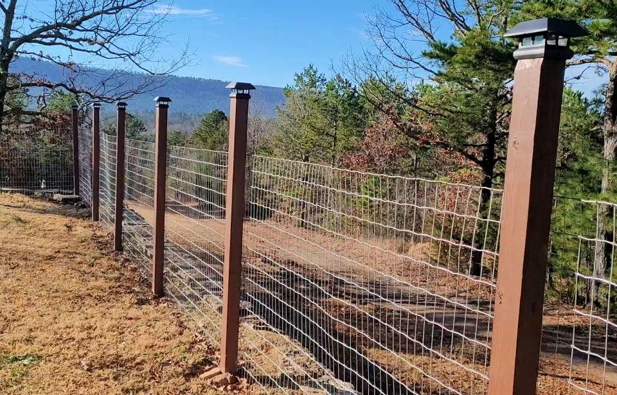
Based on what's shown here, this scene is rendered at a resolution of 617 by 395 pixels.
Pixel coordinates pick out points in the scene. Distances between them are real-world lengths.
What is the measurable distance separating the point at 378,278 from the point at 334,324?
3.51m

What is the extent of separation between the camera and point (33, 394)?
112 inches

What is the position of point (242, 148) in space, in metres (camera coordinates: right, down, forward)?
(-0.41, -0.31, 3.02)

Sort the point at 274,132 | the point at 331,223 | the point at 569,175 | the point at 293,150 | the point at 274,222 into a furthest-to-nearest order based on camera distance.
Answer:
the point at 274,132
the point at 293,150
the point at 569,175
the point at 274,222
the point at 331,223

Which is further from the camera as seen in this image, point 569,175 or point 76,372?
point 569,175

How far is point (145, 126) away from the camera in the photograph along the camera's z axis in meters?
43.8

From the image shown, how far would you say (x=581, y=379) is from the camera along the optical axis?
17.9ft

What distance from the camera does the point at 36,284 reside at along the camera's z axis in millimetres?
4734

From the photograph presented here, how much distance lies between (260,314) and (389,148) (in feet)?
45.5

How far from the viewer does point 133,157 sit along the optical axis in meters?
5.80

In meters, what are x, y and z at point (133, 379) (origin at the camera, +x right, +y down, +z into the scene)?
(-1.12, 1.17, 3.10)

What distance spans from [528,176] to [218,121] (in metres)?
34.5

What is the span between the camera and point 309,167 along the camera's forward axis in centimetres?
265

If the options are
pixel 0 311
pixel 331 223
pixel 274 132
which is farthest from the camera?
pixel 274 132

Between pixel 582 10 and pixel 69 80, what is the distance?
10.8 metres

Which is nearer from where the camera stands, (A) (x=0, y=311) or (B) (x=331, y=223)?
(B) (x=331, y=223)

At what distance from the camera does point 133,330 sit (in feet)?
12.8

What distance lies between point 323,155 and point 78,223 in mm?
18736

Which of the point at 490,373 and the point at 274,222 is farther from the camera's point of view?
the point at 274,222

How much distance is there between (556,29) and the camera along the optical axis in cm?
115

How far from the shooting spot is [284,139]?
95.0 feet

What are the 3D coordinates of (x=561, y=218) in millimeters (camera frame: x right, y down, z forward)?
(2636, 221, 5043)

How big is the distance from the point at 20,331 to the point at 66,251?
8.00ft
